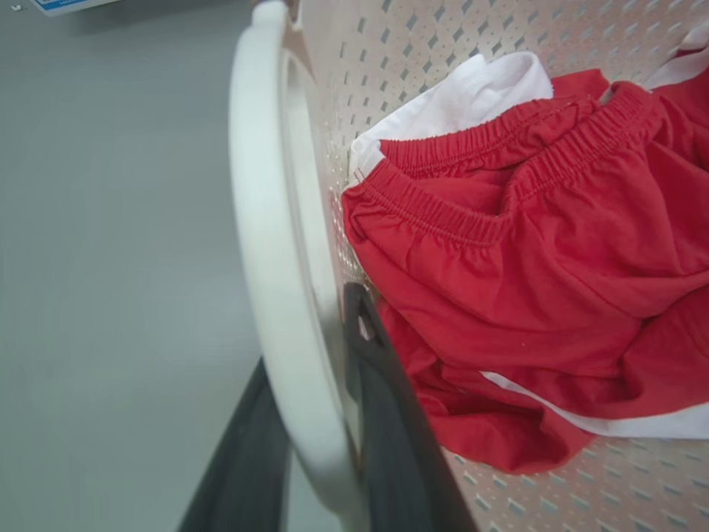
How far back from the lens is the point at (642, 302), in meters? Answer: 0.155 m.
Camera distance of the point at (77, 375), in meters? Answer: 0.221 m.
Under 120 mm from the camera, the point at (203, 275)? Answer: No.
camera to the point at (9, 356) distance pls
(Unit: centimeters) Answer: 21.9 cm.
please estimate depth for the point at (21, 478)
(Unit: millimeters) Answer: 210 mm.
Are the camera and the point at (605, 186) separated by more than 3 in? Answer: Yes.
